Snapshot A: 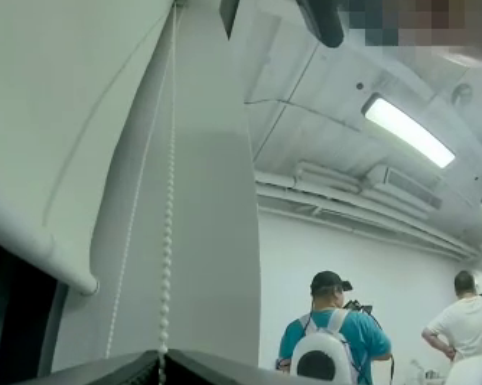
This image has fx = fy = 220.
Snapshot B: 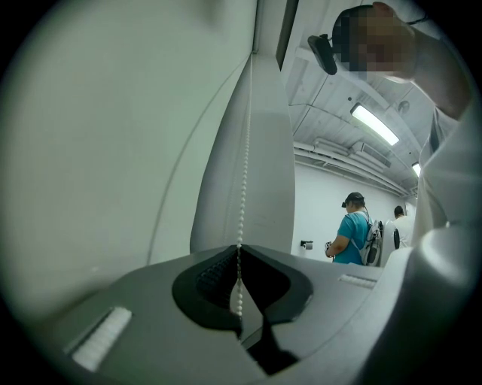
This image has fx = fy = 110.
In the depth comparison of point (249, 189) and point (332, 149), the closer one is point (249, 189).
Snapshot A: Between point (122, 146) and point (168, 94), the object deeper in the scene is point (168, 94).
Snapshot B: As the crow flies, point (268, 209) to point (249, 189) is 6.2 centimetres.
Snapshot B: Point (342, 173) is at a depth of 219.4 centimetres.
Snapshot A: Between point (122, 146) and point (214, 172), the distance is 14.8 centimetres.
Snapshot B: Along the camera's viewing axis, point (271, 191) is 25.5 centimetres out.
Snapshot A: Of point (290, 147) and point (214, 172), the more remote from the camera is point (290, 147).
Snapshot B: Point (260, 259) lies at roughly 7.6 centimetres from the camera.
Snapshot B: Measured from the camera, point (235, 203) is 24.6 centimetres away.
